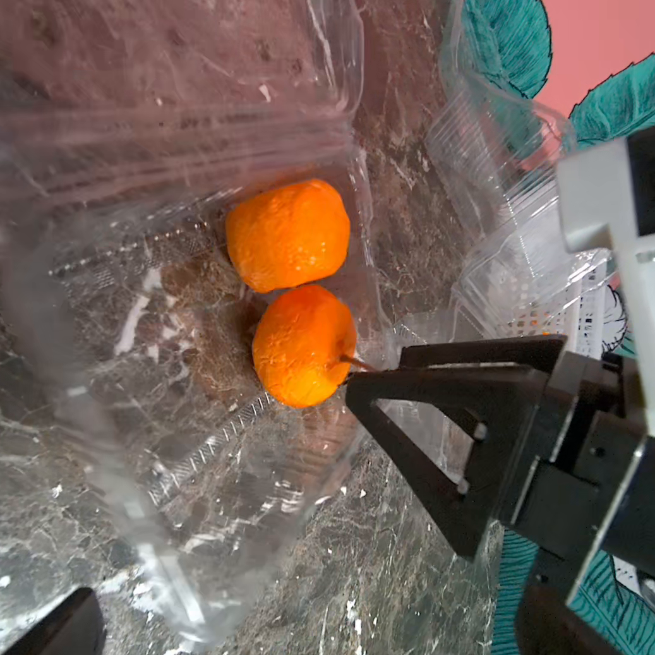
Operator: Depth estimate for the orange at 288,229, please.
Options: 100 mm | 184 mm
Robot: 184 mm
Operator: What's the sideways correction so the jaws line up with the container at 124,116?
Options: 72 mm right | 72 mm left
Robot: 72 mm left
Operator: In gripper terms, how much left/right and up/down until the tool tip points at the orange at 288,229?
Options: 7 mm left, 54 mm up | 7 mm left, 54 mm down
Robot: 7 mm left, 54 mm up
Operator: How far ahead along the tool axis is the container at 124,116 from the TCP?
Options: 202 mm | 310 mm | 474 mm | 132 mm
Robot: 132 mm
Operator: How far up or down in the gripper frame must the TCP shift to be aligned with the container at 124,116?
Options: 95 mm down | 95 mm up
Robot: 95 mm up
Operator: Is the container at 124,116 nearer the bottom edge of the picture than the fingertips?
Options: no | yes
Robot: no
